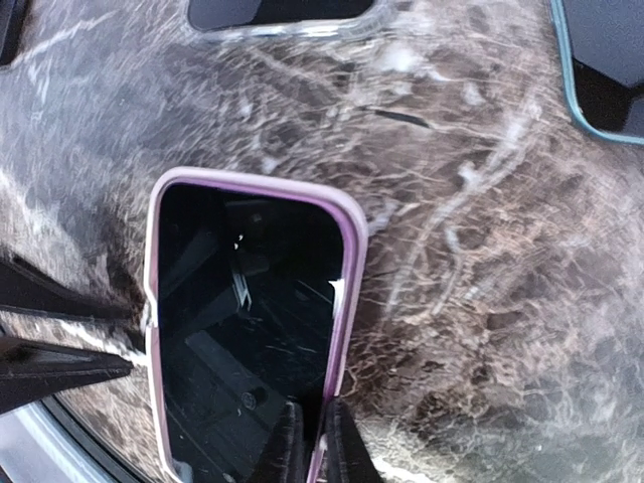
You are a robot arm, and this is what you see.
| the surface at (547,91) depth estimate | 76 millimetres |
| the surface at (520,395) distance from lens | 91 millimetres |
| the surface at (423,208) depth | 94 millimetres |
| closer to camera (the surface at (38,212) vs the surface at (301,309)) | the surface at (301,309) |
